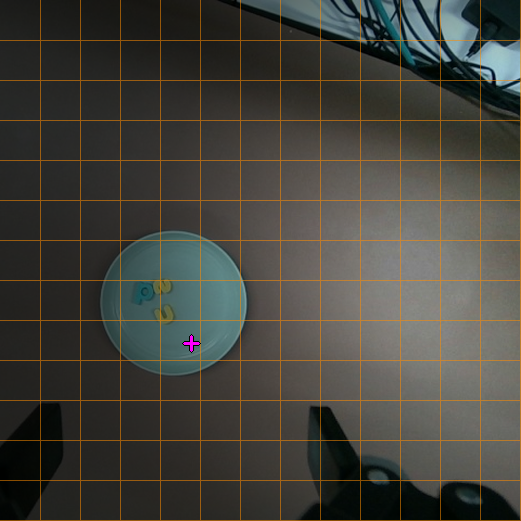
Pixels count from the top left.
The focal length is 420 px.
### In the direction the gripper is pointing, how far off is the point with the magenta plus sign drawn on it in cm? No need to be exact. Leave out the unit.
42

